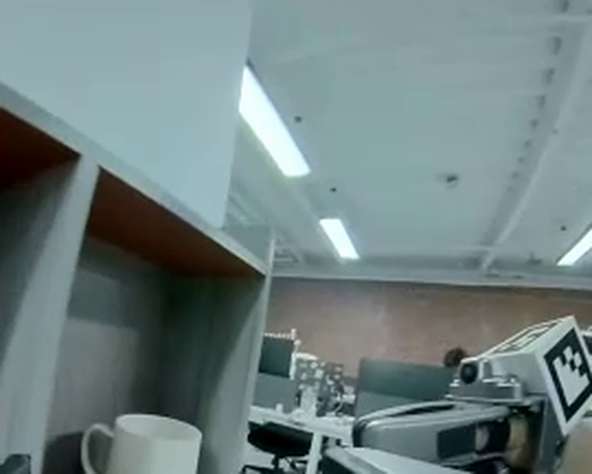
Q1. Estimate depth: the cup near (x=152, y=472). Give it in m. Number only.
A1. 0.21

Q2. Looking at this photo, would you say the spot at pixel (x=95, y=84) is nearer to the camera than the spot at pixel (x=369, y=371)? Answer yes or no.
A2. yes

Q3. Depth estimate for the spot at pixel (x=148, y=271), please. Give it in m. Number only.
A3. 0.36

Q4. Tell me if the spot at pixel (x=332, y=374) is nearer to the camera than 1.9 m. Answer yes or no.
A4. no

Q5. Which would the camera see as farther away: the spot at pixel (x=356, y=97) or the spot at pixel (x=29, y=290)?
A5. spot at pixel (x=356, y=97)

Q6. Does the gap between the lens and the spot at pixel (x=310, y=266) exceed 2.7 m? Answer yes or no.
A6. yes

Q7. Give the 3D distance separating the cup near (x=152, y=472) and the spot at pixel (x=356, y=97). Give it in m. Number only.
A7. 2.50

